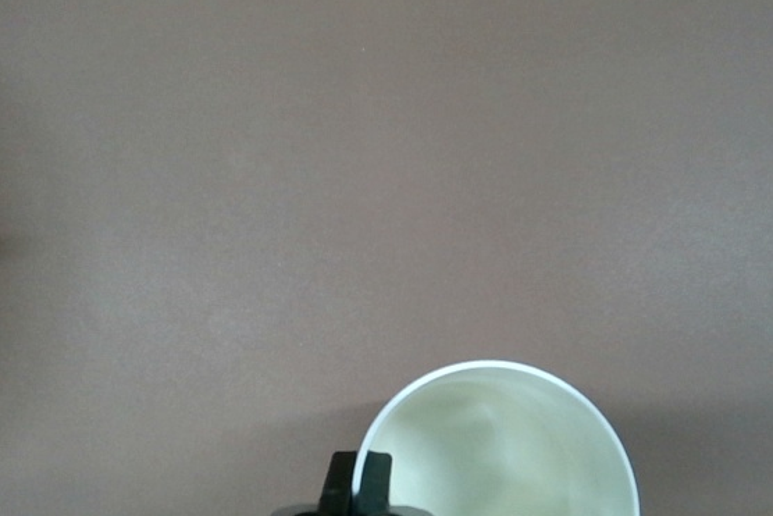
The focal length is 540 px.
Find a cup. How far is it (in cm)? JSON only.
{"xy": [495, 444], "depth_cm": 20.9}
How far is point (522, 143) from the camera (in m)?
0.250
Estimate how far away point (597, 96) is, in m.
0.252
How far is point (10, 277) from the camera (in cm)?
25.0
